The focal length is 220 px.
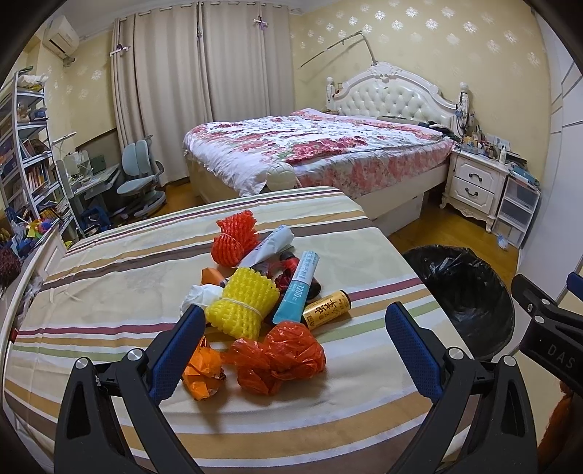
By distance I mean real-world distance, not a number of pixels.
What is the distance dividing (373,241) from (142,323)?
33.4cm

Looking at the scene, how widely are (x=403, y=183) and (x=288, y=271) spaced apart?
1145mm

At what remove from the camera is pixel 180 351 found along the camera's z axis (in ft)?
0.262

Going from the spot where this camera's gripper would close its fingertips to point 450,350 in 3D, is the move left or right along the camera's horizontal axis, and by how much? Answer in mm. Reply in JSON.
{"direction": "right", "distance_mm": 60}

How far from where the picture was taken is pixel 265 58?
225.6 cm

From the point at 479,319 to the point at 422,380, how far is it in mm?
417

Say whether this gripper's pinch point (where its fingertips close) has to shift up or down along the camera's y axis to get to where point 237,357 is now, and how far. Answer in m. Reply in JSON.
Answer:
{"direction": "down", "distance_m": 0.050}

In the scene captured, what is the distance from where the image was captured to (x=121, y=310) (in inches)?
8.95

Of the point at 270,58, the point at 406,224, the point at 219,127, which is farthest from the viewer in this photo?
the point at 270,58

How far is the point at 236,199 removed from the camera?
0.474 meters

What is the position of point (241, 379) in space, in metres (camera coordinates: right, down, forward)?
(-0.042, 0.105, 0.149)

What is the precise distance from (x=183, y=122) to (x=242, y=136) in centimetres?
164.9

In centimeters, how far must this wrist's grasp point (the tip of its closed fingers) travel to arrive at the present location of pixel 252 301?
7.0

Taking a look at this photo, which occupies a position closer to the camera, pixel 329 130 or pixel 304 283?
pixel 304 283

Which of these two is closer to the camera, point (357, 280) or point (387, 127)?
point (357, 280)

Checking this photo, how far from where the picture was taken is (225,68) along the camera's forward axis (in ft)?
6.832

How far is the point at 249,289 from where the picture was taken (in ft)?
0.633

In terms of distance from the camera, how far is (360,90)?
211.6cm

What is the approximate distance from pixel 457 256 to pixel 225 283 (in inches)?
17.25

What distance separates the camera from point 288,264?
257 millimetres

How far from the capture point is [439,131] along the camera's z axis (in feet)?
4.605

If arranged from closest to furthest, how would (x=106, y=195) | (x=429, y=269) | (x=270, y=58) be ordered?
1. (x=429, y=269)
2. (x=106, y=195)
3. (x=270, y=58)

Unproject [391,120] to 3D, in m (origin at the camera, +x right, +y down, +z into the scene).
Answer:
(0.897, -1.156, 1.701)

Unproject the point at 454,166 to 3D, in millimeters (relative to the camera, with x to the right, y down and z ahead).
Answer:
(1295, -638, 1389)

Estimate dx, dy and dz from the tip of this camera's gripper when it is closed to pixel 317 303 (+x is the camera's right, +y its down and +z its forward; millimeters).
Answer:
(22, 21, 76)

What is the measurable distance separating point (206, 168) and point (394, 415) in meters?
1.215
